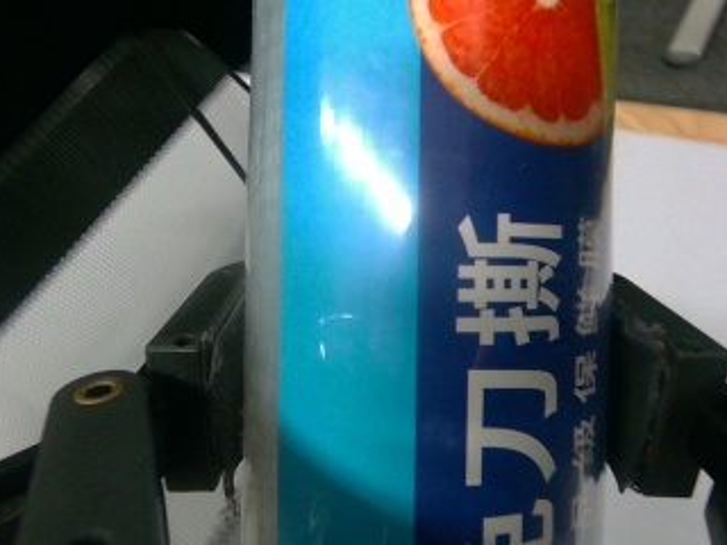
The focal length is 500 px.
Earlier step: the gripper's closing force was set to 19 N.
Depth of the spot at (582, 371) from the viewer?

~2.6 inches

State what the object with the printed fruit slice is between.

It is between the two black jaws of the gripper.

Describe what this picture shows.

A black gripper holds a blue package with white Chinese characters and a picture of a red citrus slice, above a white surface with a dark area behind it.

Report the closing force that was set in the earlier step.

19 N

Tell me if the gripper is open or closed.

The gripper is closed around an object, with its jaws held apart by it.

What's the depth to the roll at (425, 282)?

~2.3 inches

